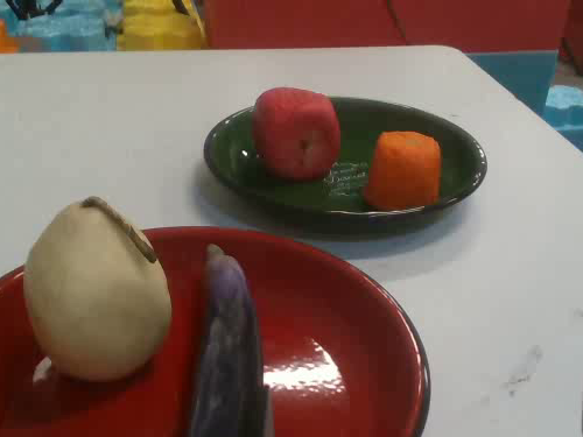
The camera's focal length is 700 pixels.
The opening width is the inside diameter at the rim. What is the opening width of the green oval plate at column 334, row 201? 204 mm
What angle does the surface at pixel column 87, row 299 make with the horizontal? 61 degrees
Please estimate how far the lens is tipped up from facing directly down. 60 degrees
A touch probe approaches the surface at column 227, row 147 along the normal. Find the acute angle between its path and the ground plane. 42 degrees
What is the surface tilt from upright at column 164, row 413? 89 degrees
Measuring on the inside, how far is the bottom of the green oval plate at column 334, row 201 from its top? 30 mm
